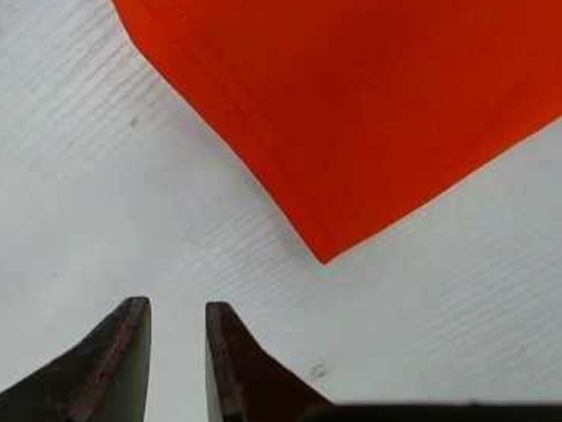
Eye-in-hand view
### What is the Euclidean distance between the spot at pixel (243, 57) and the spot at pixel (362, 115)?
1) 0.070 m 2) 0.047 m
2

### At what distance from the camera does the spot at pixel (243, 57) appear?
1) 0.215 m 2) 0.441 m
1

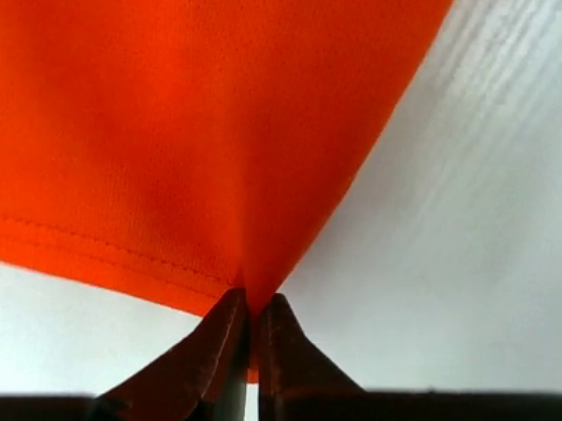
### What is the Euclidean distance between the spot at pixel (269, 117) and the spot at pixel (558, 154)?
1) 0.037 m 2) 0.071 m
2

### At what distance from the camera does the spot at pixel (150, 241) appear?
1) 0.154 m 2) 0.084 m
1

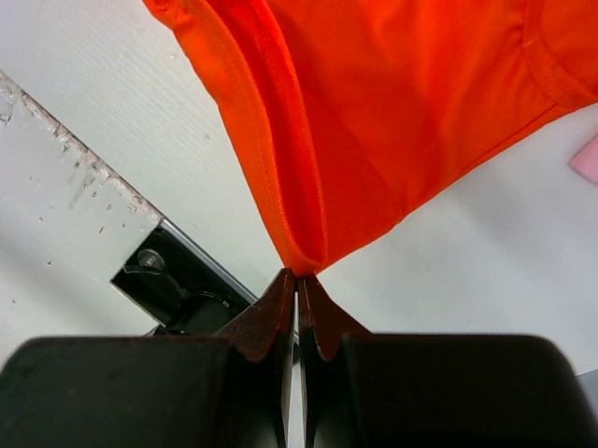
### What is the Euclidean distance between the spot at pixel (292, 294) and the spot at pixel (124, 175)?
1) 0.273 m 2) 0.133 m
1

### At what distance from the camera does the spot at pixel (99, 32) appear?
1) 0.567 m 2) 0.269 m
2

